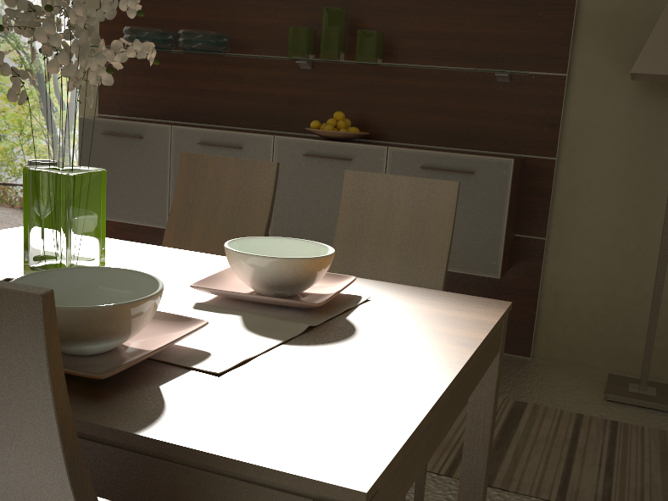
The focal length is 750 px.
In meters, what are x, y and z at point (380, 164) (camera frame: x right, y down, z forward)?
(0.23, -0.42, 3.68)

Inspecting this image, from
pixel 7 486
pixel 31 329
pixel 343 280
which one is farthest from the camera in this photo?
pixel 343 280

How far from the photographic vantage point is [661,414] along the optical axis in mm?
3233

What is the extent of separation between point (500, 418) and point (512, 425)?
8 cm

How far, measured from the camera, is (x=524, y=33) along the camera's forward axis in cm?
366

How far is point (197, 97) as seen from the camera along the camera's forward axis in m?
4.41

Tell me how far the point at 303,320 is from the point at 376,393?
0.37 meters

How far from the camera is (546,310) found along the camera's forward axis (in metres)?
3.86

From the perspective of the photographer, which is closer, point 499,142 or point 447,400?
point 447,400

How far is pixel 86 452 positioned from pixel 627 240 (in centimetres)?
323

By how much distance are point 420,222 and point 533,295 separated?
1819 mm

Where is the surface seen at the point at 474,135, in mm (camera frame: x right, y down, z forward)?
(719, -590, 3828)

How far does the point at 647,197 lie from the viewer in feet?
11.8

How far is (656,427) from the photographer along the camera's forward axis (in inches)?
121

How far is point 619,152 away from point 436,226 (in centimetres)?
183

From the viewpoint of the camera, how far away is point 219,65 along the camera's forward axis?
4319mm

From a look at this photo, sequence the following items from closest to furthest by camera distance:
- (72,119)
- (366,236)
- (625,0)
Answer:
1. (366,236)
2. (625,0)
3. (72,119)

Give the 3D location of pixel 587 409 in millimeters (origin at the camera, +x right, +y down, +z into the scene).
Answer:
(1107, 694, 3236)

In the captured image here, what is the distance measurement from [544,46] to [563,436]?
6.15ft

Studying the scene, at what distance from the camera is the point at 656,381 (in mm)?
3652

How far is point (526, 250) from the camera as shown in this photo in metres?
3.81

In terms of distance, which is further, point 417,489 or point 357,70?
point 357,70
